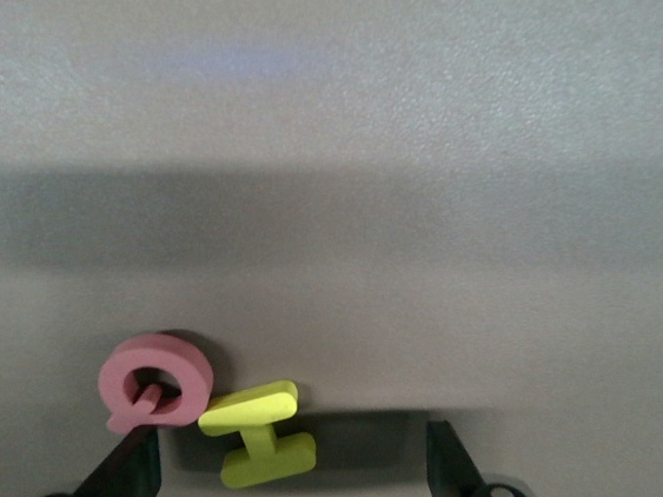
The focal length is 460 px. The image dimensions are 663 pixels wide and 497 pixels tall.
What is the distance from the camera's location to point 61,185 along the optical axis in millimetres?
132

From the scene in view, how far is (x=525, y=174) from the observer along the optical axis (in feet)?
0.44

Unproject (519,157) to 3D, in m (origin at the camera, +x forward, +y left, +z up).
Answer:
(0.132, -0.054, 0.026)

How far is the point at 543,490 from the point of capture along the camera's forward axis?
0.508 feet

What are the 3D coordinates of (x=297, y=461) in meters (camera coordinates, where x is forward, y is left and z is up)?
(0.140, 0.011, -0.067)

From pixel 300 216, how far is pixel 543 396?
0.10m

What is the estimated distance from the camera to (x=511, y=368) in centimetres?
14.5

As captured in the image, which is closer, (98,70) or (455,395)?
(98,70)

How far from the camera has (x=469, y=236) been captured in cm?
13.7

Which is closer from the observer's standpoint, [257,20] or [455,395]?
[257,20]

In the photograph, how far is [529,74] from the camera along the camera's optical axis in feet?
0.42

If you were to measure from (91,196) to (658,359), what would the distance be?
0.18 m

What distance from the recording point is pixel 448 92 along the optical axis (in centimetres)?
12.8

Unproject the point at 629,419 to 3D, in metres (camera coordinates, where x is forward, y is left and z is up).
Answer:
(0.150, -0.099, -0.057)

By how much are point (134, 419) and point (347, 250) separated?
8.4 centimetres

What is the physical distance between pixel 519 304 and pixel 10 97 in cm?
16.1

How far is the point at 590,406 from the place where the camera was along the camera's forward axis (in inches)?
5.85

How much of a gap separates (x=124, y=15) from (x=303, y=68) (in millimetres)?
50

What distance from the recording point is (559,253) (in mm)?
138

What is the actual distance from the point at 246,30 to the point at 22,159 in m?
0.07

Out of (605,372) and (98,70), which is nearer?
(98,70)
